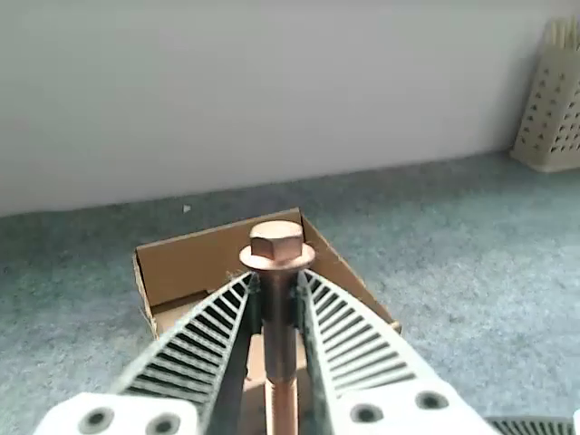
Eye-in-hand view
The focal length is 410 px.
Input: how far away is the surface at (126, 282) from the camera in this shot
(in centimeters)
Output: 37.6
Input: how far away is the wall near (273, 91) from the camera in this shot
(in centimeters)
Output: 47.6
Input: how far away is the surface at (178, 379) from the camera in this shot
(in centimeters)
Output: 8.4
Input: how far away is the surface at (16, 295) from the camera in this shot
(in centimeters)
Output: 35.6
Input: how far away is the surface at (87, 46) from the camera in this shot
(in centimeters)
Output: 39.3
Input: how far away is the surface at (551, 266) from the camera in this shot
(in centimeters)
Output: 42.2
